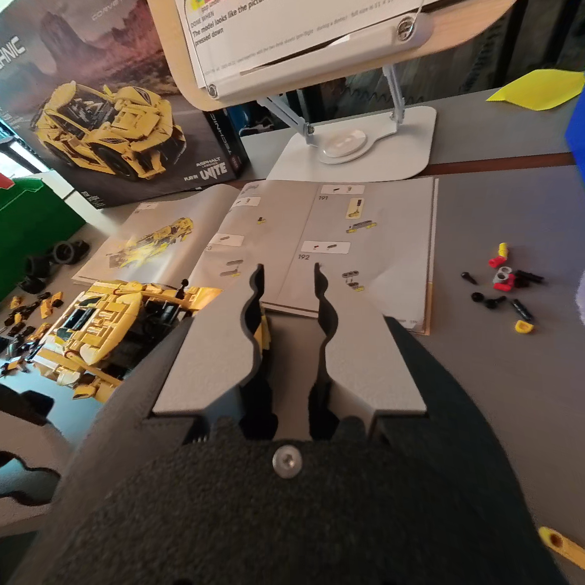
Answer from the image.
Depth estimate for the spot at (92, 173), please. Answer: 476 mm.
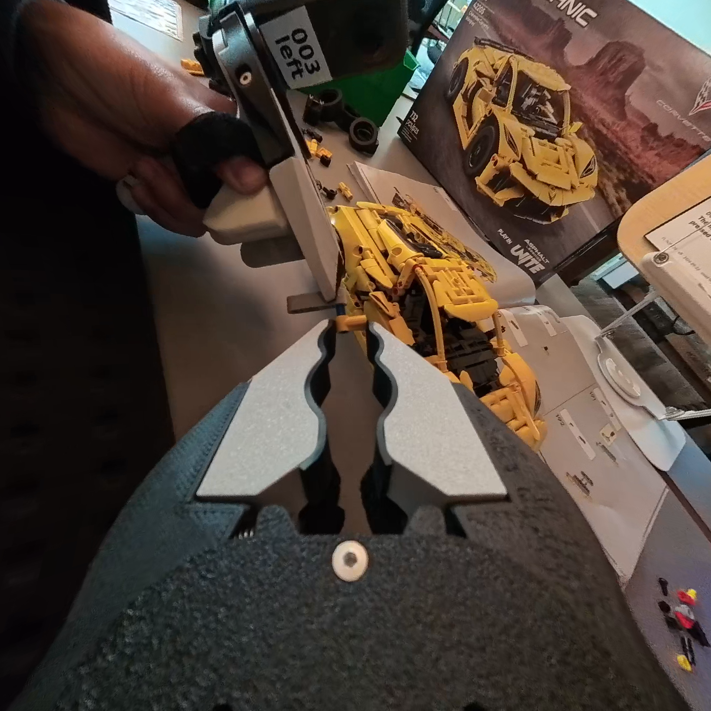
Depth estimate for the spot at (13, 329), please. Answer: 127 mm.
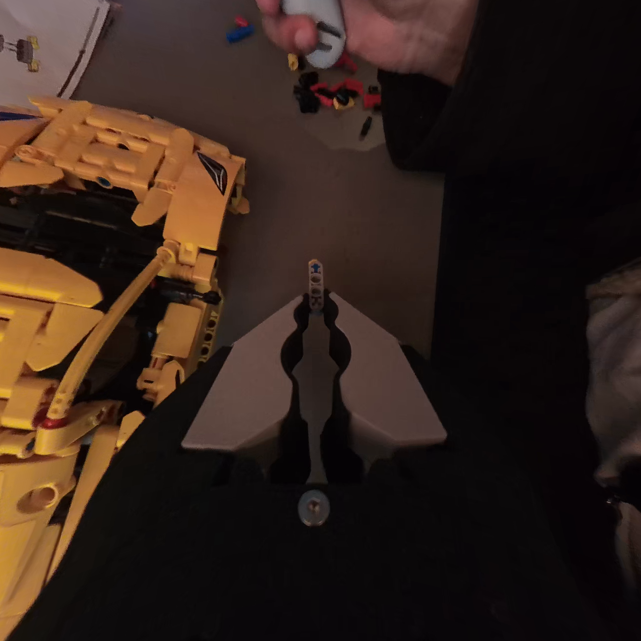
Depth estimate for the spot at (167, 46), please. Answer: 201 mm.
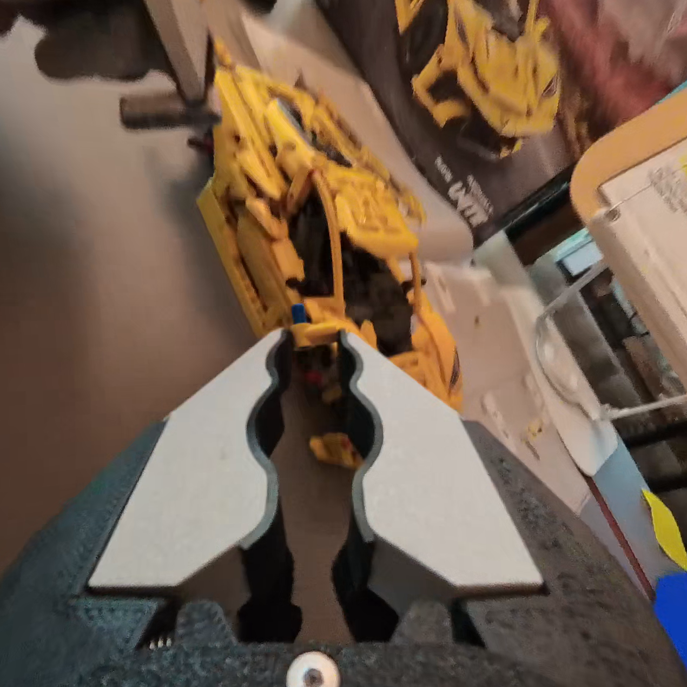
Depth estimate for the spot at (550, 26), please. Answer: 461 mm.
